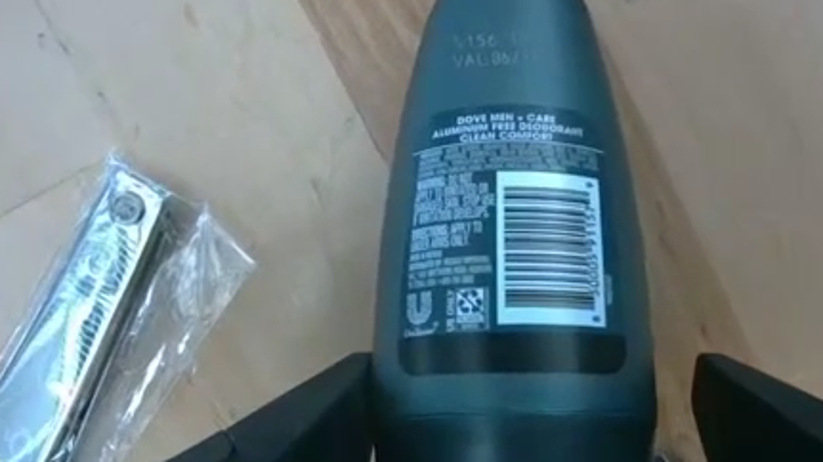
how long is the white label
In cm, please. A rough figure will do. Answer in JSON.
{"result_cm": 2}
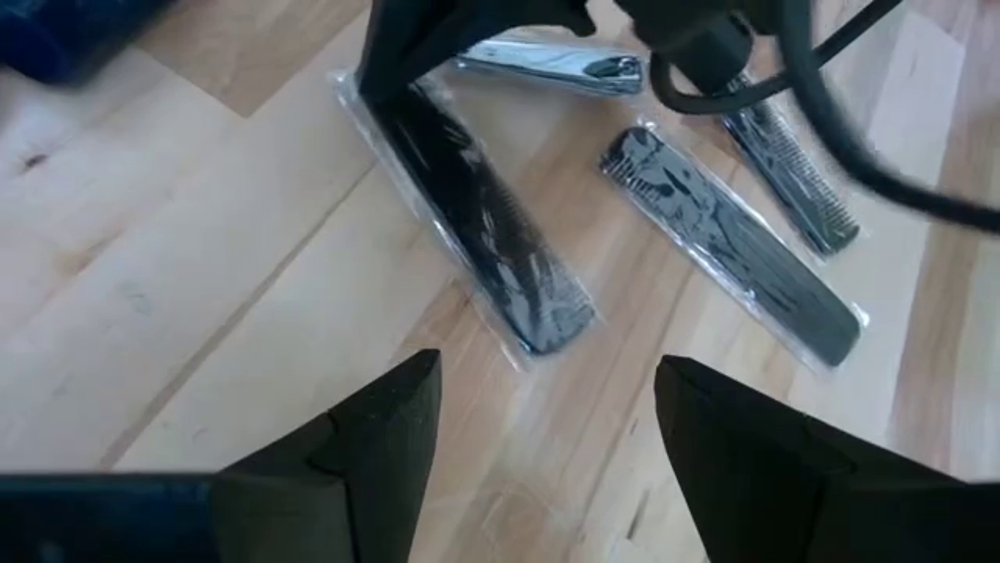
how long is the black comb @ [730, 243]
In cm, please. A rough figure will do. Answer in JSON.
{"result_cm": 13}
